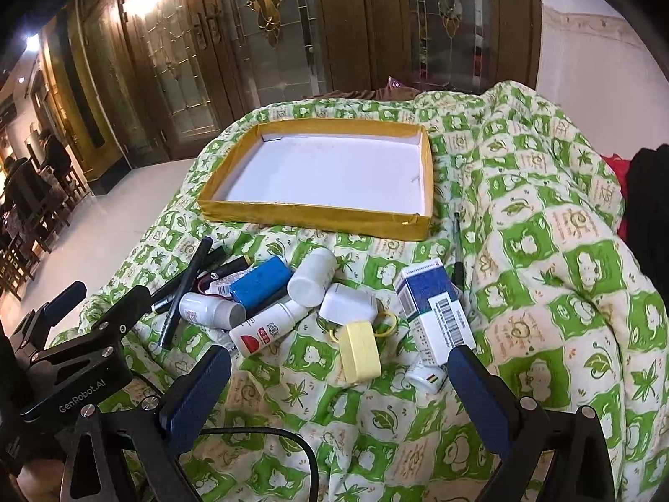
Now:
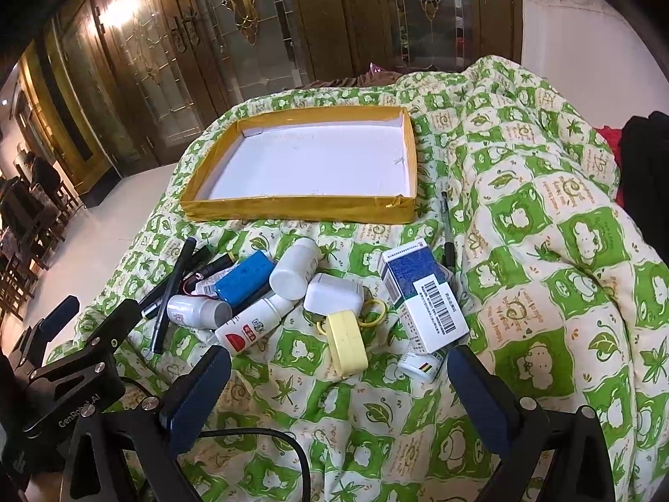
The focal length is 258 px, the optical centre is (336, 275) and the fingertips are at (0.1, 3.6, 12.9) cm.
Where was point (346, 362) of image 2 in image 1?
[362, 369]
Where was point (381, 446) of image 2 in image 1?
[385, 451]
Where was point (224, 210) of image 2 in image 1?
[241, 212]
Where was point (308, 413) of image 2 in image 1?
[318, 417]
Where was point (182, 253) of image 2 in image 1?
[198, 251]
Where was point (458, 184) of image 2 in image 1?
[471, 207]
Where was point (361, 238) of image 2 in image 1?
[376, 252]
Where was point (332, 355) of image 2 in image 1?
[343, 362]
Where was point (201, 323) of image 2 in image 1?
[214, 322]
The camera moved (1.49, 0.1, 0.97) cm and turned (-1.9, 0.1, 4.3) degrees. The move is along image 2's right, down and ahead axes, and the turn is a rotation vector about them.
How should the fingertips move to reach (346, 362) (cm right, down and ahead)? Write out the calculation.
Same point in image 1: (362, 369)
Lens distortion: small
Without the rotation = (362, 369) rotated by (1.9, -0.1, -4.3) degrees = (368, 357)
Parallax in x = 368 - 346 = 22 px
Pixels from centre = 368 - 336 = 32 px
Depth = (focal length * move right - pixels from centre * move ahead) / parallax = (258 * 1.49 - 32 * 0.97) / 22 = (384.42 - 31.04) / 22 = 353.38 / 22 = 16.1 cm
Right of the camera: about 0.7 cm
Down from the camera: about 5.6 cm
From the fingertips = (right, down, depth) - fingertips = (0.7, 5.6, 16.1) - (0.1, 3.6, 12.9) = (0.6, 2.0, 3.2) cm
If I closed now, would that point be between the fingertips? no
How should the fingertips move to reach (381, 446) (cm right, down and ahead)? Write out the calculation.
Same point in image 1: (385, 451)
Lens distortion: too large to triangulate
Depth by eye: about 16.5 cm
Right of the camera: about 3.5 cm
Down from the camera: about 13.2 cm
From the fingertips = (right, down, depth) - fingertips = (3.5, 13.2, 16.5) - (0.1, 3.6, 12.9) = (3.4, 9.6, 3.6) cm
If I closed now, would that point be between the fingertips? no
